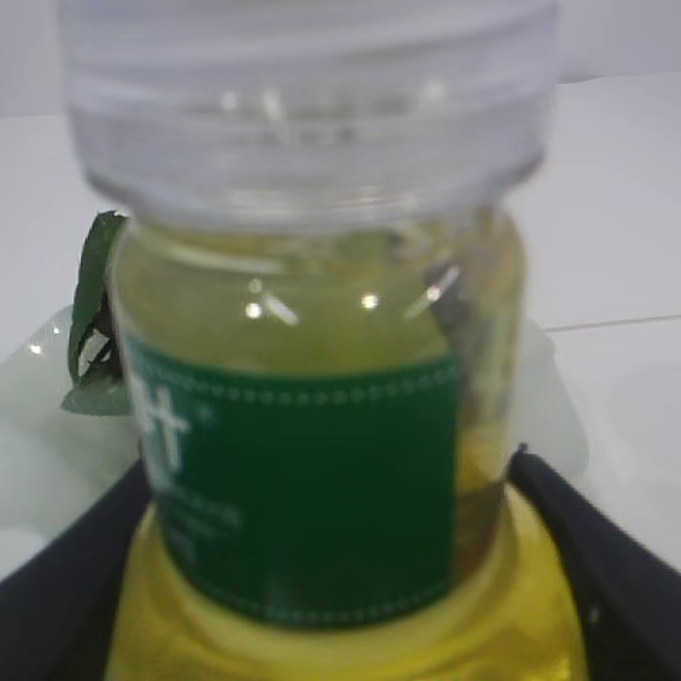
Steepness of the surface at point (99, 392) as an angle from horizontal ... 12 deg
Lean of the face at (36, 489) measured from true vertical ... 59 deg
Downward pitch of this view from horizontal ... 32 deg
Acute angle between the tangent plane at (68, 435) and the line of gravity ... 76 deg
